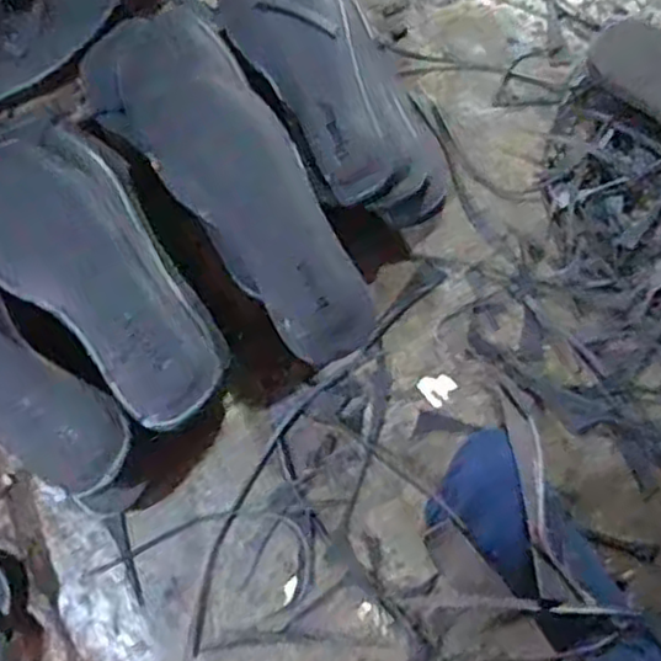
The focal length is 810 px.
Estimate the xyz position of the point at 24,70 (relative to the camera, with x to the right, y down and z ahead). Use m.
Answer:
(-0.253, -0.216, 0.677)

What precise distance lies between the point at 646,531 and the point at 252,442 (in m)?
0.28

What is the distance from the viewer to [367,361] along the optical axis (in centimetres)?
59.7

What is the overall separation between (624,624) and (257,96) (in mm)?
436

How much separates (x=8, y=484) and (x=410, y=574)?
11.81 inches

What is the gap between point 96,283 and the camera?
0.56 m

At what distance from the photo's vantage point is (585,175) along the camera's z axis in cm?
60.1

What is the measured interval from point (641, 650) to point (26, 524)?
42.4 centimetres

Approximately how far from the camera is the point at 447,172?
0.62 m

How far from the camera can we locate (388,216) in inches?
23.98

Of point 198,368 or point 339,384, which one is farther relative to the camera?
point 339,384

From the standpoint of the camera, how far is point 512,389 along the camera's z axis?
575 millimetres

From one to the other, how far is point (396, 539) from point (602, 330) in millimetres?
208

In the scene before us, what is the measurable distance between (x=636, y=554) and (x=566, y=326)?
16.1cm

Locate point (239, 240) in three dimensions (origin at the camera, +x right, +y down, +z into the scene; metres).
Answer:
(-0.064, -0.064, 0.577)

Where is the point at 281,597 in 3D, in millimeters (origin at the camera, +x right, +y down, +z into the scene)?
(-32, 179, 576)

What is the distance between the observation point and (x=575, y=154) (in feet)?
1.99

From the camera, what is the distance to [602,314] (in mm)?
582

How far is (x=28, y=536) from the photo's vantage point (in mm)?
617

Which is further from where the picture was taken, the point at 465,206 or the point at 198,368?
the point at 465,206
